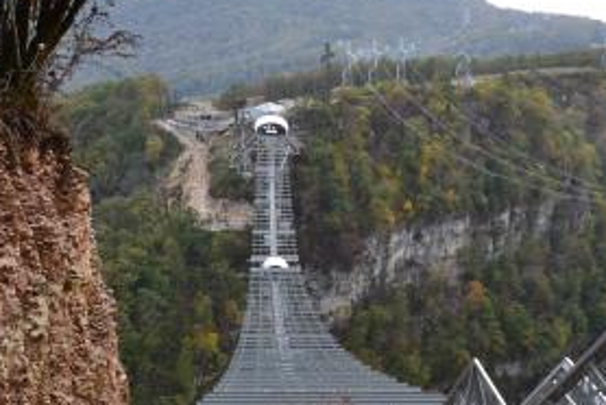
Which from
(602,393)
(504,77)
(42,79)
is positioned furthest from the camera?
(504,77)

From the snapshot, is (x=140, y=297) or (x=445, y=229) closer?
(x=140, y=297)

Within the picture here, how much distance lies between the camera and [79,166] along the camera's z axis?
33.9 feet

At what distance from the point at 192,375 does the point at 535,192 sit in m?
29.8

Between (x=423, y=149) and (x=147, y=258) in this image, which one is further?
(x=423, y=149)

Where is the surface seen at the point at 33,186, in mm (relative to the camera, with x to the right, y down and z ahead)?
(-2184, -140, 8553)

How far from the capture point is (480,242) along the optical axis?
65.0 metres

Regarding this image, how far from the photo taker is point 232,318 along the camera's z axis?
166ft

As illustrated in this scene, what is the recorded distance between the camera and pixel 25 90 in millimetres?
8737

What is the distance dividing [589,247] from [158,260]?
27486mm

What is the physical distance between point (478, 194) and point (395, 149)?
6.08 metres

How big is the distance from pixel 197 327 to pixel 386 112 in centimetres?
2378

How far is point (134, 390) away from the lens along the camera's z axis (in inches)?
1656

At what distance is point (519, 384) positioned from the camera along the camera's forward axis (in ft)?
178

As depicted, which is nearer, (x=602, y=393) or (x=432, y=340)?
(x=602, y=393)

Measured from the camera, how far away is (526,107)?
6888cm

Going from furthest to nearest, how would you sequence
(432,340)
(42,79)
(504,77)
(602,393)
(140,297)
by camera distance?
(504,77) → (432,340) → (140,297) → (42,79) → (602,393)

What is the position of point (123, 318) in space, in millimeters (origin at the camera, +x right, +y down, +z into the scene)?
(-7576, 4943, 44395)

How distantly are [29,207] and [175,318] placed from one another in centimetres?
4024

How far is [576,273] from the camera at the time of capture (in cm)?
6061

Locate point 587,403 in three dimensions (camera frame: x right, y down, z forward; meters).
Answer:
(2.05, 1.46, 7.19)

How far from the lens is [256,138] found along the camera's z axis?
1948 inches

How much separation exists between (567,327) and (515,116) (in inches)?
707
